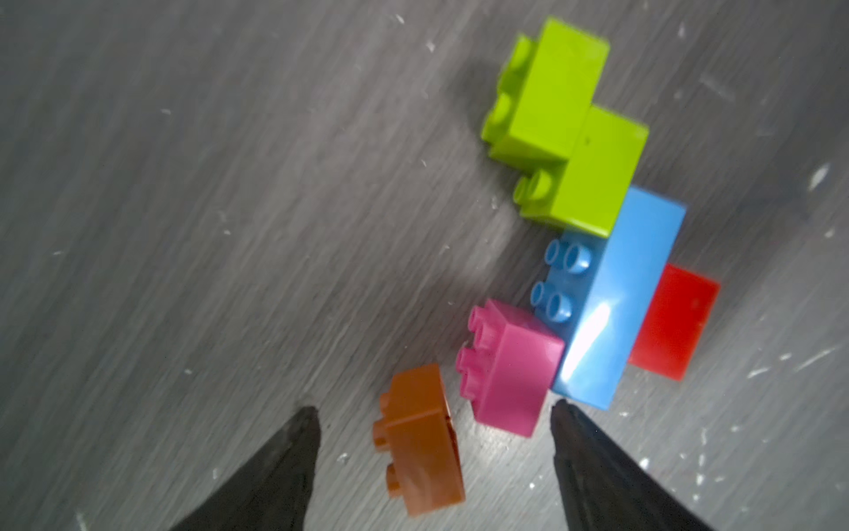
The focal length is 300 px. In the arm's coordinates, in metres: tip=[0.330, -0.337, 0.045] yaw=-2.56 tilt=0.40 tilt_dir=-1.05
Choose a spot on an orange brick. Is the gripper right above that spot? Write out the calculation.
Orange brick: at (420, 440)
Spot straight below the gripper: (430, 425)
Error right in the picture: about -0.003 m
Error up in the picture: about -0.001 m
Picture right, in the arm's axes = (cos(yaw), sin(yaw)) = (cos(-2.56), sin(-2.56)) = (-0.836, -0.549)
Picture up, in the arm's axes = (-sin(yaw), cos(yaw)) = (0.549, -0.836)
Move = error right * picture right + error up * picture up = -0.003 * (-0.836, -0.549) + (-0.001) * (0.549, -0.836) = (0.002, 0.002) m
New position = tip + move = (0.330, -0.337) + (0.002, 0.002) = (0.332, -0.335) m
Distance to move = sqrt(0.002^2 + 0.002^2) = 0.003 m
Lined up (within 0.02 m)? 0.003 < 0.02, so yes
